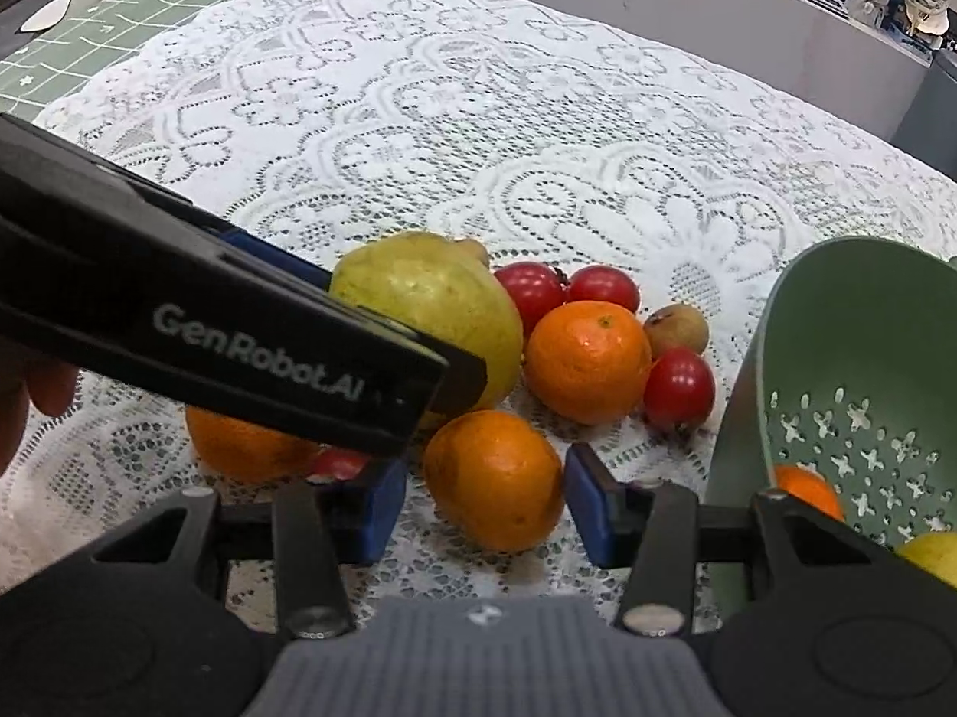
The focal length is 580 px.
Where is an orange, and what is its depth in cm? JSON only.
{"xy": [493, 477], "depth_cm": 14.4}
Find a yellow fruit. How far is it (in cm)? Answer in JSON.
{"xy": [416, 277], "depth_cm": 17.1}
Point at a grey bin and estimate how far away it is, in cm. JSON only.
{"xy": [956, 107], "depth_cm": 103.1}
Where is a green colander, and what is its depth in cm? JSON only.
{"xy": [884, 373], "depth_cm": 21.5}
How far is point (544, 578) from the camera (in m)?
0.17
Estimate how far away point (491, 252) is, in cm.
26.6
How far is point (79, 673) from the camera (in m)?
0.04
